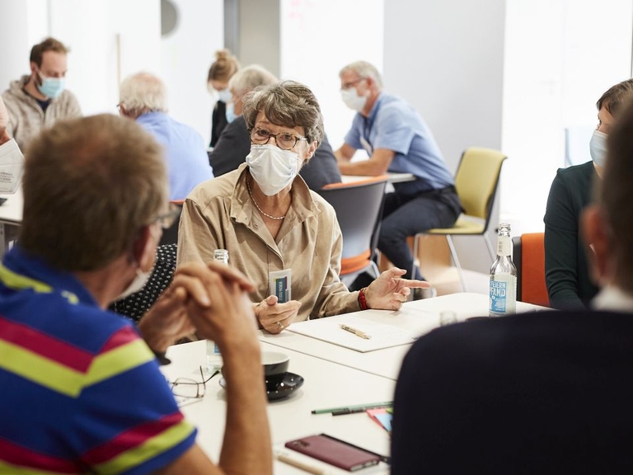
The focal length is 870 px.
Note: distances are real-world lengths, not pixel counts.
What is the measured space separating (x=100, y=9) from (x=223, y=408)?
736 centimetres

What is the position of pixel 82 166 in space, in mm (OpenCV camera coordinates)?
(-291, -88, 1085)

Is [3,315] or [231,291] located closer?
[3,315]

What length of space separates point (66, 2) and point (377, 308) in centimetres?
649

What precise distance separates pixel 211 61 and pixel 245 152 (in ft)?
16.5

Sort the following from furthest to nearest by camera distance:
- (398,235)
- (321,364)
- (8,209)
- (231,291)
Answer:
1. (398,235)
2. (8,209)
3. (321,364)
4. (231,291)

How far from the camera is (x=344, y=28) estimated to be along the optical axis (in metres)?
8.10

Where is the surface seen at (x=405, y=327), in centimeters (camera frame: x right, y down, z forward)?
(24, 25, 237)

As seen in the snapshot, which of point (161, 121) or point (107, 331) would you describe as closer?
point (107, 331)

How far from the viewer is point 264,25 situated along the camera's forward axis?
30.0 ft

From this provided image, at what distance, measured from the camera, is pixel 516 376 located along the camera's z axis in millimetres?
906

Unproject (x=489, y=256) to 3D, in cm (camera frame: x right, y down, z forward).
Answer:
(124, 13, 622)

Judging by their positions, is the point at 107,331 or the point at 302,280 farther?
the point at 302,280

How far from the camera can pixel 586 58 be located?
5740 mm

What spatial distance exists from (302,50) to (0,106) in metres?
6.37

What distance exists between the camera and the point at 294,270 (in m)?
2.61

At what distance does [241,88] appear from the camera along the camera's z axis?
5.19m

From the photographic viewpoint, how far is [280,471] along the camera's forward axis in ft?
4.62

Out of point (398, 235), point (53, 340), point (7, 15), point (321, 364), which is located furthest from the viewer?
point (7, 15)

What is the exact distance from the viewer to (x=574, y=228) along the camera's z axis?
279 centimetres

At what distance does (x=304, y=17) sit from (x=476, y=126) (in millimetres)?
2761

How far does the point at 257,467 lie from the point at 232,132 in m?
3.30

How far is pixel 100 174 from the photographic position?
1.09 meters
